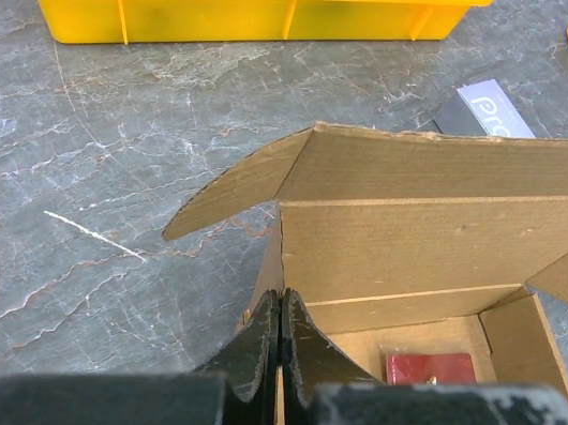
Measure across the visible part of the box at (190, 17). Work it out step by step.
Physical size: about 33.7 cm
Opposite edges: (45, 17), (461, 17)
Size in pixels = 461 - 45 = 416 px
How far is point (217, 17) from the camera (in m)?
0.311
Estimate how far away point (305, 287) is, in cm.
19.9
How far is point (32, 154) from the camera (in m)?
0.269
